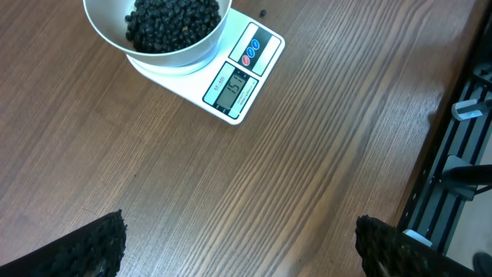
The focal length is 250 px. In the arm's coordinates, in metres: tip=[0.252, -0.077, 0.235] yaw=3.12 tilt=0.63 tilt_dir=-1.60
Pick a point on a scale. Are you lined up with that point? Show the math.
Scale: at (264, 57)
Spot straight below the gripper: (245, 195)
Gap right in the image ≈ 0.026 m
Gap up in the image ≈ 0.196 m
Image right, in the arm's axes = (cos(yaw), sin(yaw)) = (cos(3.12), sin(3.12)) = (-1.000, 0.022)
Image up, in the arm's axes = (-sin(yaw), cos(yaw)) = (-0.022, -1.000)
Move = gap right × image right + gap up × image up = 0.026 × (-1.000, 0.022) + 0.196 × (-0.022, -1.000) = (-0.030, -0.195) m
Target = tip + move = (0.252, -0.077) + (-0.030, -0.195) = (0.222, -0.272) m
Distance to move = √((-0.030)² + (-0.195)²) = 0.197 m
Lined up (within 0.02 m)? 0.197 ≥ 0.02, so no
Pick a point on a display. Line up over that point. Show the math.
Display: at (233, 87)
Spot straight below the gripper: (245, 195)
Gap right in the image ≈ -0.018 m
Gap up in the image ≈ 0.148 m
Image right, in the arm's axes = (cos(yaw), sin(yaw)) = (cos(3.12), sin(3.12)) = (-1.000, 0.022)
Image up, in the arm's axes = (-sin(yaw), cos(yaw)) = (-0.022, -1.000)
Move = gap right × image right + gap up × image up = -0.018 × (-1.000, 0.022) + 0.148 × (-0.022, -1.000) = (0.015, -0.148) m
Target = tip + move = (0.252, -0.077) + (0.015, -0.148) = (0.267, -0.225) m
Distance to move = √(0.015² + (-0.148)²) = 0.149 m
Already lined up (within 0.02 m)? 0.149 ≥ 0.02, so no
